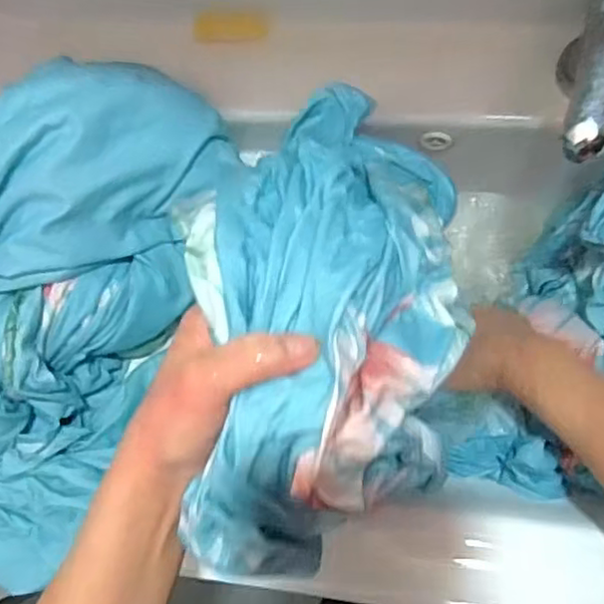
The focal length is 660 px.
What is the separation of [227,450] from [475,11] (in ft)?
1.372

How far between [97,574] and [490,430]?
1.141 feet

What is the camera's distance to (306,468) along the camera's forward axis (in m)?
0.290

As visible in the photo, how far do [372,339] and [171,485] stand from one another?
0.406ft

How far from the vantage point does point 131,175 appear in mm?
478

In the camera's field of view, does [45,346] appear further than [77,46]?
No

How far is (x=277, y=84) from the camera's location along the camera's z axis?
23.69 inches

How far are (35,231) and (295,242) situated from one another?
9.08 inches

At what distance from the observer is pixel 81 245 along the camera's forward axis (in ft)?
1.576

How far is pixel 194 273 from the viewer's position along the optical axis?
325mm

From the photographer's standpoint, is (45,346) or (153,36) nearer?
(45,346)

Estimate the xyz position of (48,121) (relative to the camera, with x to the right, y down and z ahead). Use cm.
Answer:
(-16.7, -11.7, 45.5)

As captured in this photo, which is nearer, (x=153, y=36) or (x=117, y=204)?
(x=117, y=204)

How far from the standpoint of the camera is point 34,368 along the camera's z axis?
1.527 feet

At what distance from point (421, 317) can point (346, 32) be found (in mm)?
331

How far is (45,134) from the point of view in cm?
45.7

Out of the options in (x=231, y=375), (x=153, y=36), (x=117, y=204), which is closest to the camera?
(x=231, y=375)

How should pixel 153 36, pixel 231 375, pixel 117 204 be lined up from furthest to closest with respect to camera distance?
1. pixel 153 36
2. pixel 117 204
3. pixel 231 375

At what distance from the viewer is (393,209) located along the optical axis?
34.2 cm

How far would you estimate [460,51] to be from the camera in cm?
55.6

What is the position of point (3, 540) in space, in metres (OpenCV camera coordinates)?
(-0.228, 0.185, 0.496)

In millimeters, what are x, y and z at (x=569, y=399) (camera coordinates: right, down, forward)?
(181, 67, 432)

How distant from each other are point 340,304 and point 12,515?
1.143 feet
